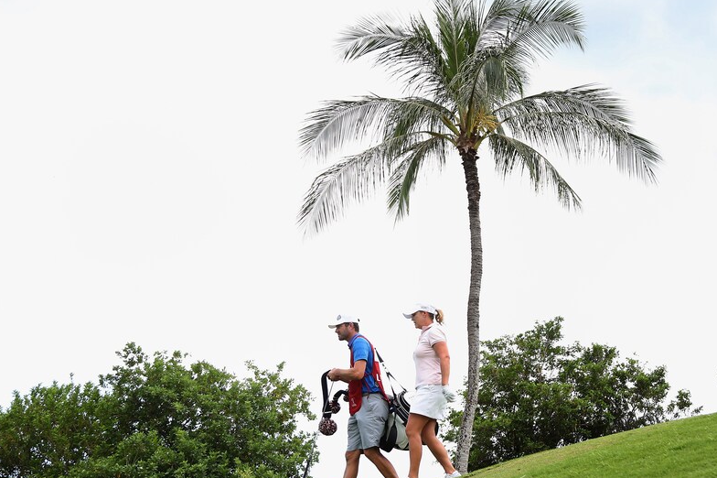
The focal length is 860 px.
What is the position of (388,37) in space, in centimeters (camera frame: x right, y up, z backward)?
(74, 498, -2128)

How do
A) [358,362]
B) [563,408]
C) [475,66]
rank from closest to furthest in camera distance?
1. [358,362]
2. [475,66]
3. [563,408]

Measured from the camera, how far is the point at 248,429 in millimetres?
22841

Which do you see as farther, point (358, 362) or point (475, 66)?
point (475, 66)

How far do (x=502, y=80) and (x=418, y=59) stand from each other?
12.8ft

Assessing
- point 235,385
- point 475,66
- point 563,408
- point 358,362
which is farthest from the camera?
point 563,408

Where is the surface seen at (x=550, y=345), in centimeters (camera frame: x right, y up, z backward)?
(702, -390, -3141)

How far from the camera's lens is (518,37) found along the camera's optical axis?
811 inches

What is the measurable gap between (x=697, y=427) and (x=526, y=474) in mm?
2313

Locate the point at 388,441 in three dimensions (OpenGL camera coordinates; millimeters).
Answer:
(367, -2495, -10587)

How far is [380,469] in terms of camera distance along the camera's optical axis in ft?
35.0

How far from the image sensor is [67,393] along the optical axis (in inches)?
1053

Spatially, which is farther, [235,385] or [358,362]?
[235,385]

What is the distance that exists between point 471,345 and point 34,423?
13.5 metres

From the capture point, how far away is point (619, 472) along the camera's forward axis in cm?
825

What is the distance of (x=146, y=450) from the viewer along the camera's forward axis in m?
22.0

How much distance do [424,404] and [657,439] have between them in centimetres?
266

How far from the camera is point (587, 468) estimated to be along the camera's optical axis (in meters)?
8.82

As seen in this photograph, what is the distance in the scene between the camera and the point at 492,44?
2089 centimetres

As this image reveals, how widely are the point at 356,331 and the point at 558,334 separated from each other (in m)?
22.2

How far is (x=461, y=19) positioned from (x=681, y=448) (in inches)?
572

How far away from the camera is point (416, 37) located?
69.3ft
